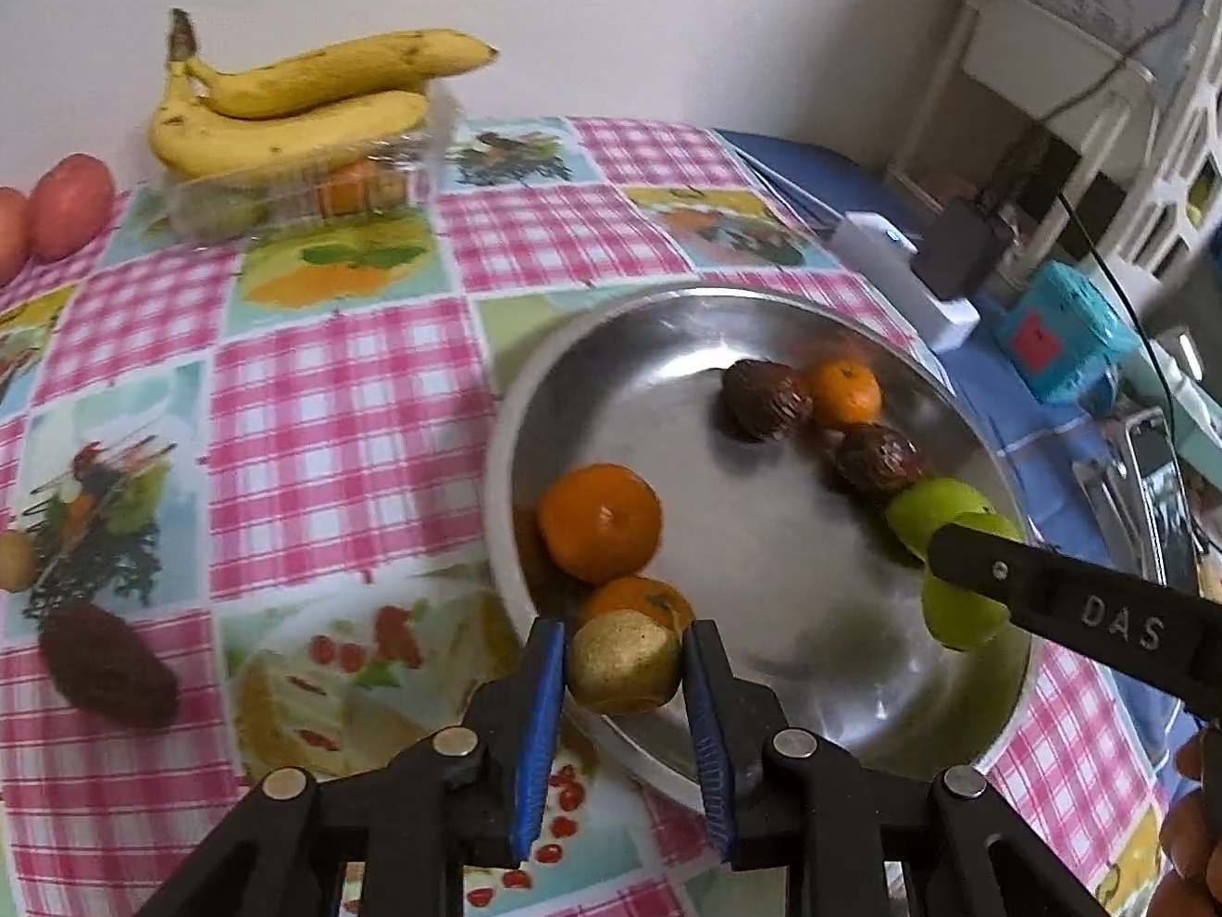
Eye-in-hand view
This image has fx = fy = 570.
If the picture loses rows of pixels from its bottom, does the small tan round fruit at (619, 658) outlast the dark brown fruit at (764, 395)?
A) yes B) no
B) no
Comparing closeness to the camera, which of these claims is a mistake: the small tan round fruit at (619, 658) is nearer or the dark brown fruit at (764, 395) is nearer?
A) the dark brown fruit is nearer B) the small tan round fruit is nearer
A) the dark brown fruit is nearer
